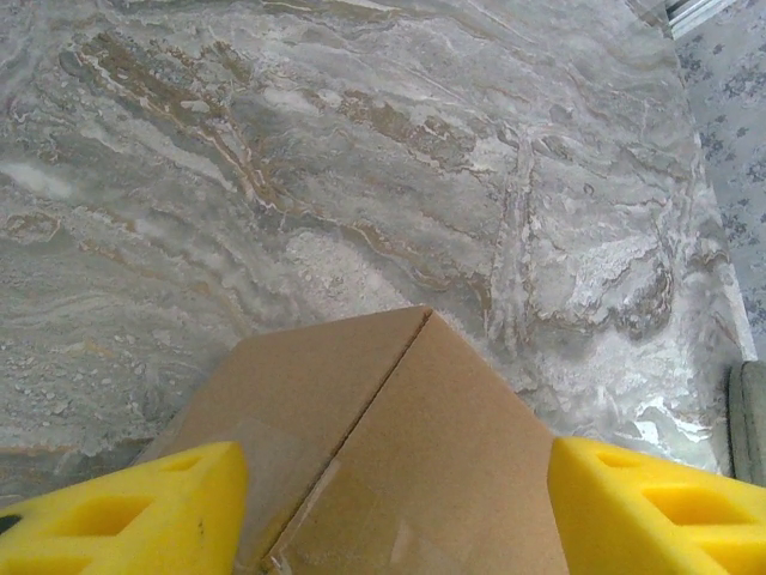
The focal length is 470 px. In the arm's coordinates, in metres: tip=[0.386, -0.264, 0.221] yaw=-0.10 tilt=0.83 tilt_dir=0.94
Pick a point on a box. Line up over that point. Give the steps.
Box: at (397, 460)
Where the gripper would land: (343, 452)
Offset right in the image: about 0.016 m
Offset up in the image: about -0.003 m
Image right, in the arm's axes = (cos(yaw), sin(yaw)) = (cos(-0.10), sin(-0.10)) = (0.995, -0.100)
Image up, in the arm's axes = (-sin(yaw), cos(yaw)) = (0.100, 0.995)
Move = offset right * image right + offset up * image up = 0.016 * (0.995, -0.100) + (-0.003) * (0.100, 0.995) = (0.016, -0.005) m
New position = tip + move = (0.386, -0.264) + (0.016, -0.005) = (0.402, -0.269) m
Length of the move = sqrt(0.016^2 + (-0.005)^2) = 0.017 m
Lined up already (within 0.02 m)? 0.017 < 0.02, so yes
